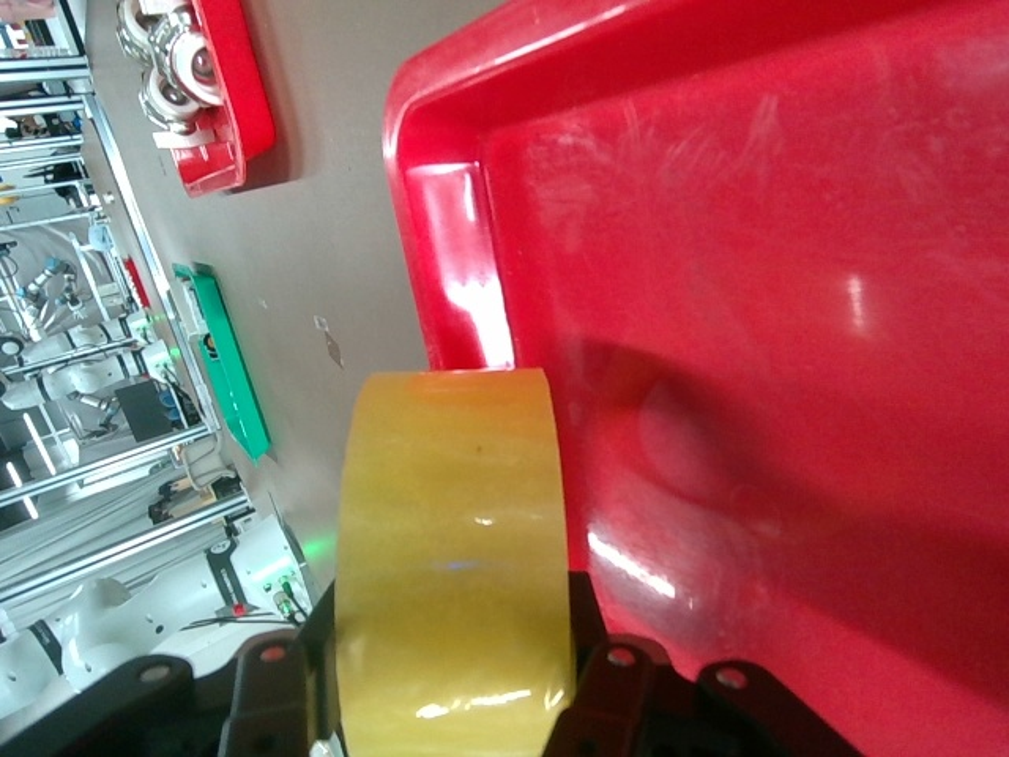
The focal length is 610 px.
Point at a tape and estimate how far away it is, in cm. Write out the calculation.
Pixel: (457, 536)
Opposite edges: (337, 568), (566, 562)
Span in the image = √((566 − 337)² + (568 − 562)²) = 229 px
True span ≈ 4.6 cm
Distance from the camera = focal length × true span ÷ span in the image = 610 × 4.6 ÷ 229 = 12.3 cm
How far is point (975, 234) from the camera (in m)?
0.108
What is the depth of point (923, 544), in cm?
13.5
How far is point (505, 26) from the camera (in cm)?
15.1
